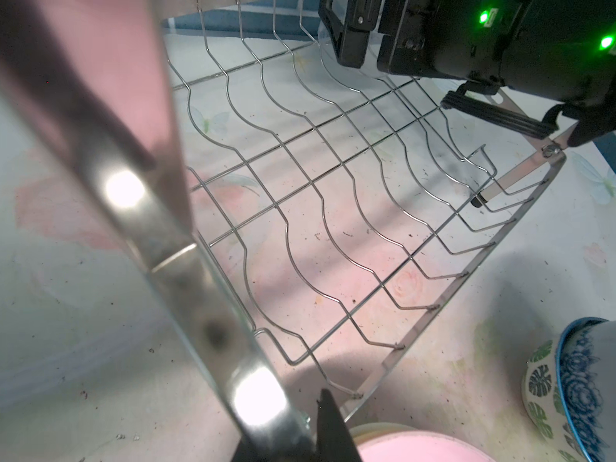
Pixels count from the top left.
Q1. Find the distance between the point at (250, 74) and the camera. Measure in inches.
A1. 11.4 inches

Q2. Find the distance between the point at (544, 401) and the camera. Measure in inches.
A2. 7.8 inches

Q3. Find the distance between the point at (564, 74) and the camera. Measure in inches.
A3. 4.9 inches

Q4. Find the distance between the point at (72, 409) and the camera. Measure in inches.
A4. 5.7 inches

